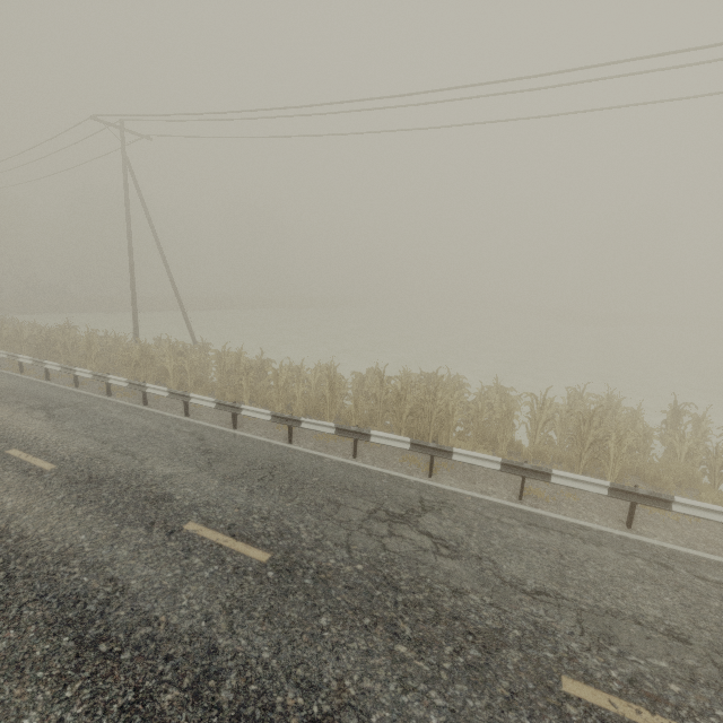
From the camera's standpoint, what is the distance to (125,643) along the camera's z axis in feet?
14.2

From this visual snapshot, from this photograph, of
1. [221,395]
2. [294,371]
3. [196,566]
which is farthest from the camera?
[294,371]

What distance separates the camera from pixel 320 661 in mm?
4199

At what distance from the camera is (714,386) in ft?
70.3

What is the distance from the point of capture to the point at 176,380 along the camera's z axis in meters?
14.5

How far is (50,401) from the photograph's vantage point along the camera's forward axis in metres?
12.0

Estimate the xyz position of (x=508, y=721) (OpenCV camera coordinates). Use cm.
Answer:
(151, 368, 370)

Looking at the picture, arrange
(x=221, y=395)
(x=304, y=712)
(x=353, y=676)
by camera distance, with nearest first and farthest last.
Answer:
(x=304, y=712)
(x=353, y=676)
(x=221, y=395)

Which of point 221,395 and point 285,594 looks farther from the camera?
point 221,395

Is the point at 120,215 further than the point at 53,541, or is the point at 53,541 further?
the point at 120,215

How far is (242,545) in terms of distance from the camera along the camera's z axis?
5934mm

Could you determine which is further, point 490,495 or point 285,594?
point 490,495

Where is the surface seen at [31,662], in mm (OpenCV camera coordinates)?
(-3749, 3416, 4102)

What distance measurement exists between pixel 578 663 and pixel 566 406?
28.8 ft

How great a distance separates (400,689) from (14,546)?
6238 mm

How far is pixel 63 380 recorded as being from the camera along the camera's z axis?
49.7 feet

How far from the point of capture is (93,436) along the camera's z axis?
31.4 feet

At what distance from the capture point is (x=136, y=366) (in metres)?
15.1
